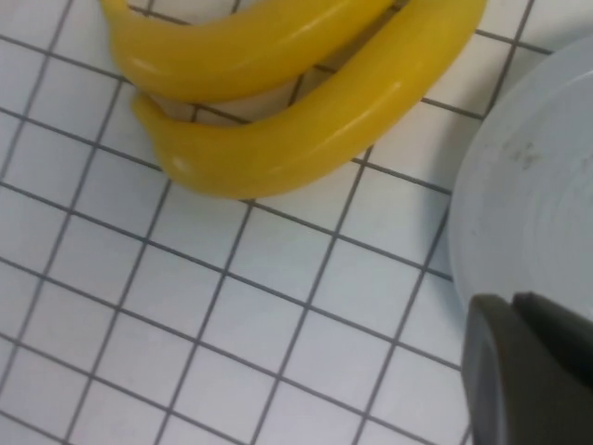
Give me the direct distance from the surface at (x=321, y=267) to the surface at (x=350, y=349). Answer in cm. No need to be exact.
5 centimeters
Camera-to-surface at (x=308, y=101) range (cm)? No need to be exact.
27 centimeters
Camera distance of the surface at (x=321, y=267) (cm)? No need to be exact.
30 centimeters
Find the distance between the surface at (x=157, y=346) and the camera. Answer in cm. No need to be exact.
31 centimeters
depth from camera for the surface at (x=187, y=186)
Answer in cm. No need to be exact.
28 centimeters
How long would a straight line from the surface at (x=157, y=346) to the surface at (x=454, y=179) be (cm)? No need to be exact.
18 centimeters
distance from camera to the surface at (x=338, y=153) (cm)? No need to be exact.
27 centimeters
